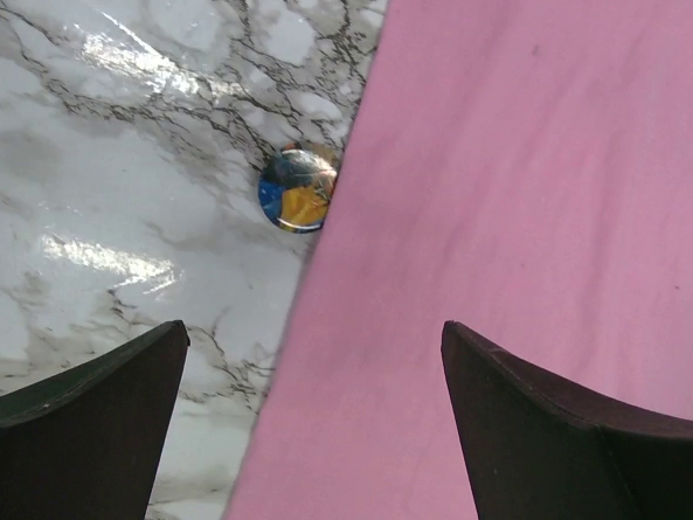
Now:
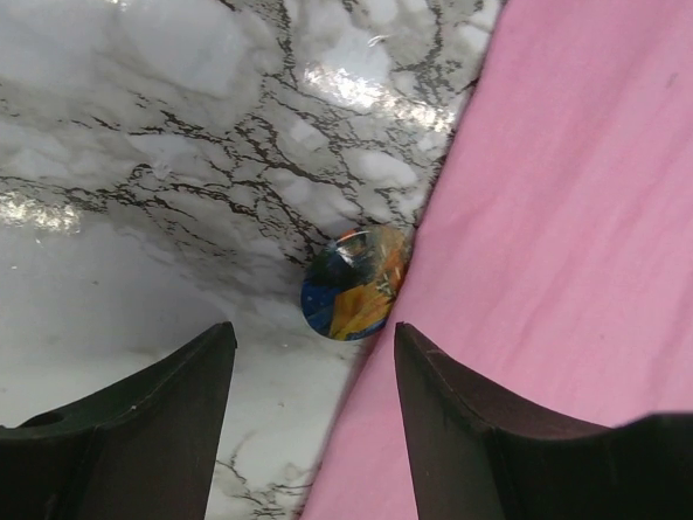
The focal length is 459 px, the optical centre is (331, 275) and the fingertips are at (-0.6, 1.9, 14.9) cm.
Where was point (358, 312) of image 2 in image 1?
[301, 209]
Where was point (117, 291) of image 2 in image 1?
[138, 178]
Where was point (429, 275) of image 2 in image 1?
[355, 187]
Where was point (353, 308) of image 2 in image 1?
[297, 205]
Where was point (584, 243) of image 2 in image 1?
[487, 175]
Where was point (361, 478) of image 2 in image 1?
[318, 370]
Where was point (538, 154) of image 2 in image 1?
[433, 100]
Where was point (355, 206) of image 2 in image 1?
[297, 131]
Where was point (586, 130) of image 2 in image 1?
[469, 84]
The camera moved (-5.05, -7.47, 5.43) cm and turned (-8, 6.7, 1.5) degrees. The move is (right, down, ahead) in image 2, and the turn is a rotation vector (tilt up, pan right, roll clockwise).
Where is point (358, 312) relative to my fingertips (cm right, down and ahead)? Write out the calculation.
Match in image 1: (301, 209)
Lens distortion: small
With the camera's turn undone = (301, 209) rotated by (8, -6.7, -1.5) degrees = (242, 142)
Disparity in y = 142 − 312 = -170 px
Pixels from centre = 142 − 275 = -133 px
Depth = (focal length × move down − pixels from centre × move ahead) ÷ disparity = (459 × (-7.47) − (-133) × 5.43) ÷ (-170) = (-3428.73 − (-722.19)) ÷ (-170) = -2706.54 ÷ (-170) = 15.9 cm
Right of the camera = (x − centre x) × depth ÷ focal length = (358 − 331) × 15.9 ÷ 459 = 0.9 cm
Down from the camera = (y − centre y) × depth ÷ focal length = (312 − 275) × 15.9 ÷ 459 = 1.3 cm
Offset = (right, down, depth) − fingertips = (0.9, 1.3, 15.9) − (-0.6, 1.9, 14.9) = (1.5, -0.6, 1.0) cm
Between the fingers? maybe
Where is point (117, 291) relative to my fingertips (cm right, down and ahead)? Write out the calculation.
Match in image 1: (138, 178)
Lens distortion: small
With the camera's turn undone = (138, 178) rotated by (8, -6.7, -1.5) degrees = (58, 107)
Disparity in y = 107 − 291 = -184 px
Pixels from centre = 107 − 275 = -168 px
Depth = (focal length × move down − pixels from centre × move ahead) ÷ disparity = (459 × (-7.47) − (-168) × 5.43) ÷ (-184) = (-3428.73 − (-912.24)) ÷ (-184) = -2516.49 ÷ (-184) = 13.7 cm
Right of the camera = (x − centre x) × depth ÷ focal length = (117 − 331) × 13.7 ÷ 459 = -6.4 cm
Down from the camera = (y − centre y) × depth ÷ focal length = (291 − 275) × 13.7 ÷ 459 = 0.5 cm
Offset = (right, down, depth) − fingertips = (-6.4, 0.5, 13.7) − (-0.6, 1.9, 14.9) = (-5.8, -1.4, -1.2) cm
Between the fingers? no
